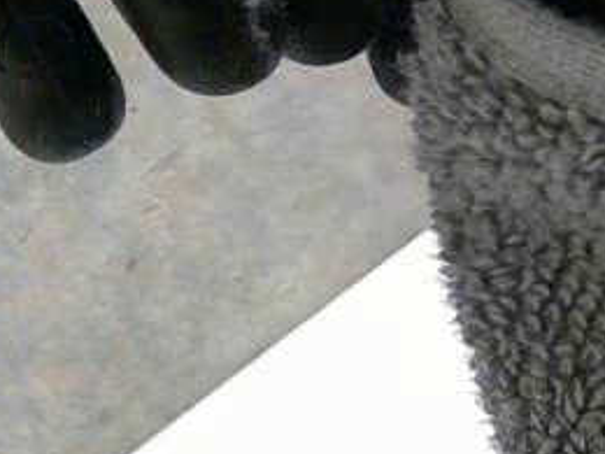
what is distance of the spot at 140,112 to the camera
0.574 meters
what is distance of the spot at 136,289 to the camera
0.586 meters
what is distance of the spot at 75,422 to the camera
0.582 meters
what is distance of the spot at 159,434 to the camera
0.597 meters
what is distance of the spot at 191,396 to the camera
0.605 meters
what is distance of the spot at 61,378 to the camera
0.576 meters
